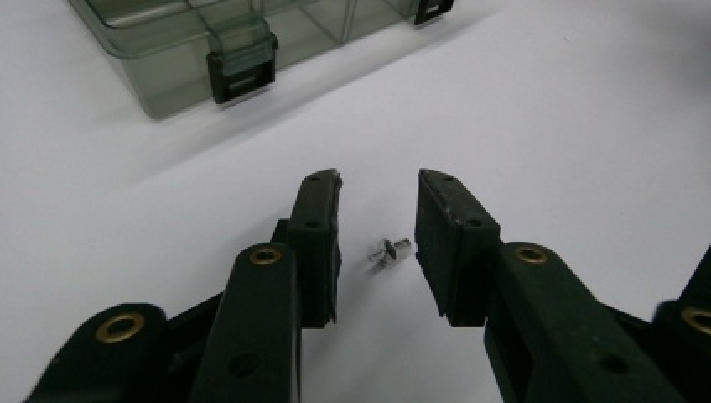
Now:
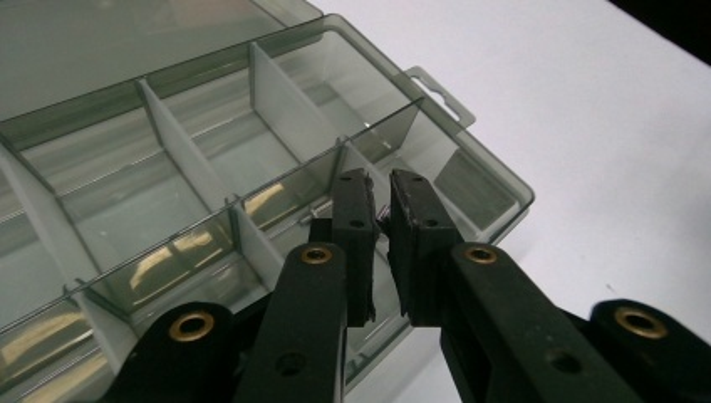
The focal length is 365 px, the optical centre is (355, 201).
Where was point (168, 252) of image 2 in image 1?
out of view
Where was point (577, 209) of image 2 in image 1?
out of view
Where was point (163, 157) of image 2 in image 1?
out of view
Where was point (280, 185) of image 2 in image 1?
out of view
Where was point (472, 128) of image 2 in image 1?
out of view
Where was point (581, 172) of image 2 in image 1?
out of view
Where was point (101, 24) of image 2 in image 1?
out of view
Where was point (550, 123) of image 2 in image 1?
out of view
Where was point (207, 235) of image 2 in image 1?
out of view
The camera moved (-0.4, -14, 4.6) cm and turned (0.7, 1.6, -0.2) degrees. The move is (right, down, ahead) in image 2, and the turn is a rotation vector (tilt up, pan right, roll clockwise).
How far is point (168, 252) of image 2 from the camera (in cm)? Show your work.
Match in image 1: out of view, so can't triangulate
Depth by eye ≈ 11.3 cm
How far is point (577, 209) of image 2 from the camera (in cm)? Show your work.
Match in image 1: out of view, so can't triangulate
Depth by eye ≈ 20.4 cm
